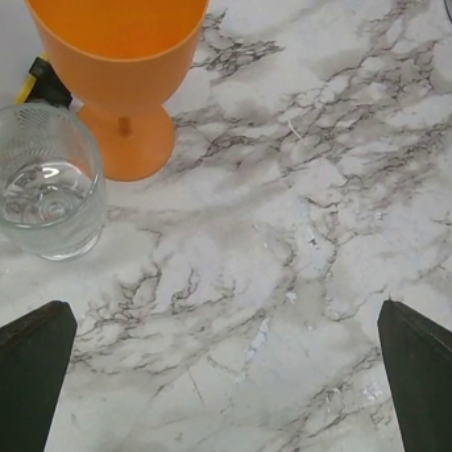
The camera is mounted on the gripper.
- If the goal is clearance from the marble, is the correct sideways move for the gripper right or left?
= left
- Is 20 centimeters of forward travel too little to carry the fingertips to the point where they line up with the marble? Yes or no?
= yes
